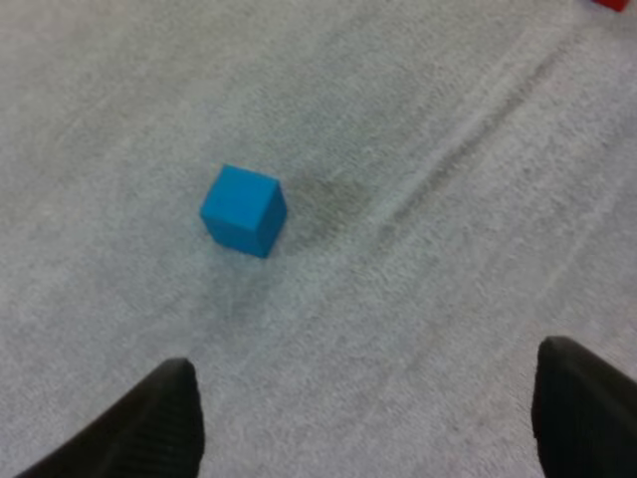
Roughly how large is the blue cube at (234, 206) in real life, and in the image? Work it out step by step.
Physical size ≈ 4.9 cm
Opposite edges: (207, 197), (283, 224)
Size in the image = √((283 - 207)² + (224 - 197)²) = 81 px
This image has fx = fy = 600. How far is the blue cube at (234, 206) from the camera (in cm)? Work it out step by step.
Depth = focal length × physical size / size in the image = 600 × 4.9 / 81 = 36.3 cm
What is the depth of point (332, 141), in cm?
39.1
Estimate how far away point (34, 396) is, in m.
0.339
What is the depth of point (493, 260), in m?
0.346
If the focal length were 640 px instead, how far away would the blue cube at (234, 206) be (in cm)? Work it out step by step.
Depth = focal length × physical size / size in the image = 640 × 4.9 / 81 = 38.7 cm
